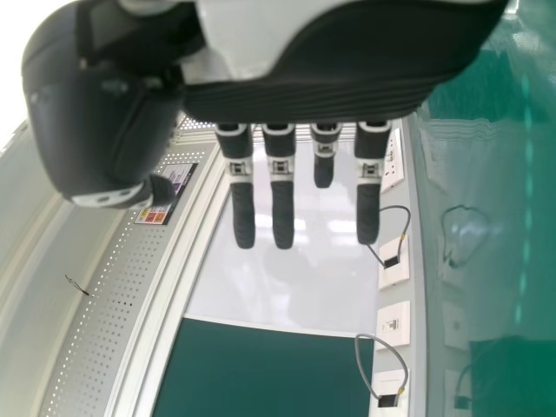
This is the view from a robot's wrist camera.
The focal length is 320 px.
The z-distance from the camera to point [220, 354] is 66.2 cm.
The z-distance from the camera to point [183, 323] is 73.6 cm.
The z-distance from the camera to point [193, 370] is 64.3 cm.
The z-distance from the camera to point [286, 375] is 59.7 cm.
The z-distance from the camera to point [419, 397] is 42.1 cm.
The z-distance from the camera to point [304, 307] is 70.9 cm.
